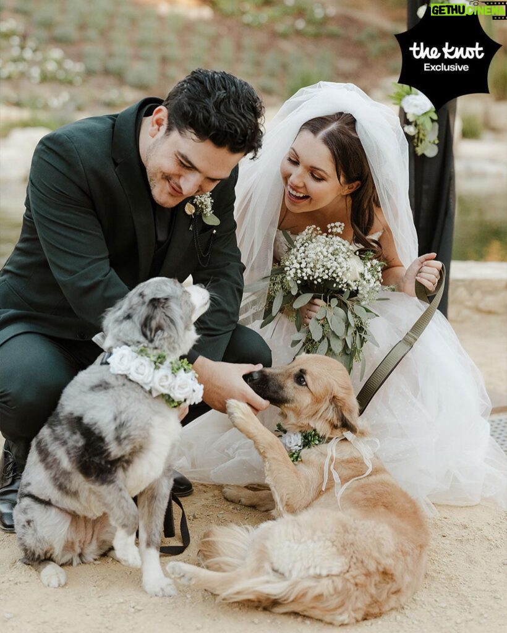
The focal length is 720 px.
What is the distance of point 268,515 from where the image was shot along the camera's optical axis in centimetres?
384

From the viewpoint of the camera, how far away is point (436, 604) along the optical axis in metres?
3.05

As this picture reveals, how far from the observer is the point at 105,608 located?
9.36ft

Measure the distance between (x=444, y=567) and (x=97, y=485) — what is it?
1.70 m

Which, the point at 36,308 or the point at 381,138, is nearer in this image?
the point at 36,308

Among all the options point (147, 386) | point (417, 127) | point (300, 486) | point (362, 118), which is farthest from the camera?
point (417, 127)

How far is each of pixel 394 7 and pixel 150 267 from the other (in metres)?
28.3

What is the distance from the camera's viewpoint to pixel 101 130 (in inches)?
131

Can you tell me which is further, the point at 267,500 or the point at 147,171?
the point at 267,500

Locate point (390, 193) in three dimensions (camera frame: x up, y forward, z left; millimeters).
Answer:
(739, 4309, -825)

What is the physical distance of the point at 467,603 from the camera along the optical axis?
3.07 metres

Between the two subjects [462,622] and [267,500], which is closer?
[462,622]

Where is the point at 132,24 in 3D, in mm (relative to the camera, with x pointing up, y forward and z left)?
(10230, 25047, 4233)

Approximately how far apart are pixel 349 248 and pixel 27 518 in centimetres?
231

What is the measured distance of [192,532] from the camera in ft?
11.8

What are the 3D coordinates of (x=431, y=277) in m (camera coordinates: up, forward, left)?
(0.23, 4.25, -1.06)

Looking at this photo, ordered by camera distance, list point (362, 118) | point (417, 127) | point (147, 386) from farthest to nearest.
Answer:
point (417, 127), point (362, 118), point (147, 386)

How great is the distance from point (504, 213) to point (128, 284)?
11.4m

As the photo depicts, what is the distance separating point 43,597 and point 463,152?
17.1m

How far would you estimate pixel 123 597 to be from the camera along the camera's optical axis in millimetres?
2924

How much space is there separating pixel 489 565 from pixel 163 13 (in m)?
25.6

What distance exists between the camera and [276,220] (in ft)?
14.4

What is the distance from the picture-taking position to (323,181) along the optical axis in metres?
4.17
